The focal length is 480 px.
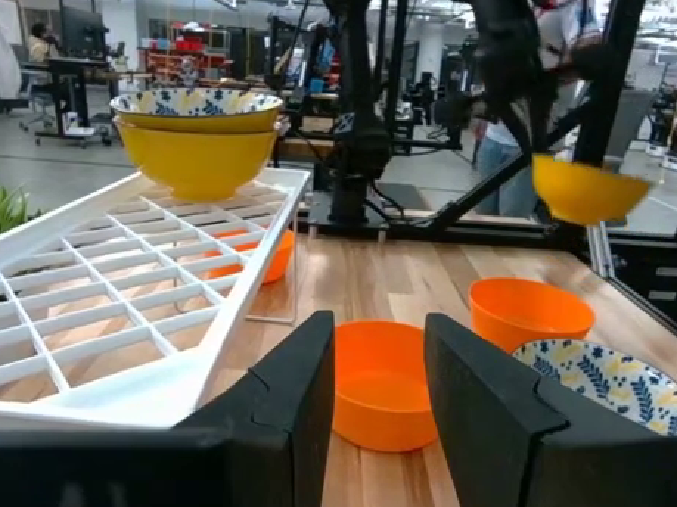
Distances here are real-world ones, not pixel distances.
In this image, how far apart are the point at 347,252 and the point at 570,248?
0.371m

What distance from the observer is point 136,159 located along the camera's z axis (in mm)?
332

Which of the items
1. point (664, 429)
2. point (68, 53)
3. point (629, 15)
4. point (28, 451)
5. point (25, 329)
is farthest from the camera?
point (68, 53)

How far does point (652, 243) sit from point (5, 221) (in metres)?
0.822

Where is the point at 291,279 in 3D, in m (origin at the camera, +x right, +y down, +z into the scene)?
(-0.055, 0.030, 0.563)

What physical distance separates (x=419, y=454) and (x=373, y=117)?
51.6 centimetres

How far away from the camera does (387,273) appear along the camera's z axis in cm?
60.1

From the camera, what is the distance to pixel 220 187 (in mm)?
349

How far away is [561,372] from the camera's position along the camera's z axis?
38.6cm

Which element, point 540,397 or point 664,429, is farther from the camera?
point 664,429

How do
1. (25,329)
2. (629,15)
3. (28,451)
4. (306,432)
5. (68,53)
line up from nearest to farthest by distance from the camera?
1. (28,451)
2. (306,432)
3. (25,329)
4. (629,15)
5. (68,53)

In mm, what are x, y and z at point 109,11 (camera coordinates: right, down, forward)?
(-1770, -1878, 3686)

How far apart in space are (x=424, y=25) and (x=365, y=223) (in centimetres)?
301.9

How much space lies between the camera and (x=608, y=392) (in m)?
0.366

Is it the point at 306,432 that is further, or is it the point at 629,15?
the point at 629,15

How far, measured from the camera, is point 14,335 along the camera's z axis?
17.8 centimetres

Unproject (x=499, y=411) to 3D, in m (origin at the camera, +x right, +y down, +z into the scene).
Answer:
(0.023, 0.023, 0.069)

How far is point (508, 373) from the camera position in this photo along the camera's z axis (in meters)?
0.075

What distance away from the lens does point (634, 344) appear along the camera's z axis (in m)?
0.487

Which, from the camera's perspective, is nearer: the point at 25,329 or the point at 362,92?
the point at 25,329

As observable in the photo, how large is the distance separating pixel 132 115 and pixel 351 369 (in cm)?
25.9

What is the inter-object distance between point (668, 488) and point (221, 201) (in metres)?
0.352

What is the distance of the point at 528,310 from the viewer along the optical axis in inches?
19.67
